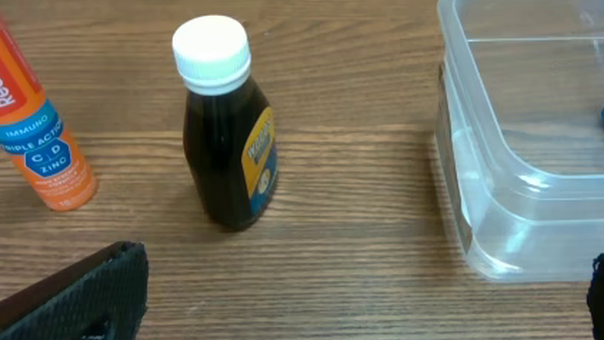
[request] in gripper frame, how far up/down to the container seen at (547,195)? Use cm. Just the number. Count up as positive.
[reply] -2.9
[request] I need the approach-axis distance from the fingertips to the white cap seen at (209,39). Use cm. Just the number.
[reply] 10.6
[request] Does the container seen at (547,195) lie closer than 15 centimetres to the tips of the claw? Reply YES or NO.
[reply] YES
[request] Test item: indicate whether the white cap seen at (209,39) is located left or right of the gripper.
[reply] left
